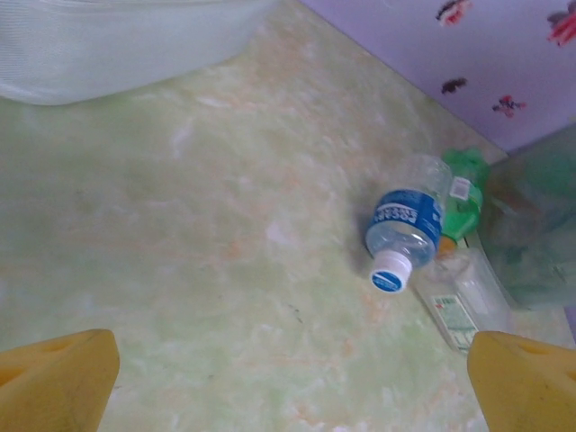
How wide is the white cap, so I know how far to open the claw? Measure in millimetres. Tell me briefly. Approximately 29mm.
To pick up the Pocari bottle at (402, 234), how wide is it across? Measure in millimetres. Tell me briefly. Close to 58mm.
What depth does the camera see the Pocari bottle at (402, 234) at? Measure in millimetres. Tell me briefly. I'd say 297mm.
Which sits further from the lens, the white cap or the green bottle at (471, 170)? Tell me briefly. The green bottle is further.
